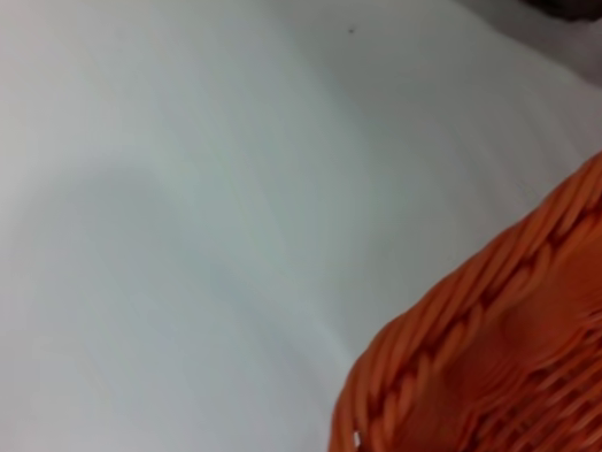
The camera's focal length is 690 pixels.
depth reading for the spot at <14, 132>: 26.9 centimeters
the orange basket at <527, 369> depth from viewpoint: 23.5 centimeters
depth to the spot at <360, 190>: 25.5 centimeters
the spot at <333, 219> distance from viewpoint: 25.3 centimeters
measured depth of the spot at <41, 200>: 26.2 centimeters
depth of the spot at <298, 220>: 25.4 centimeters
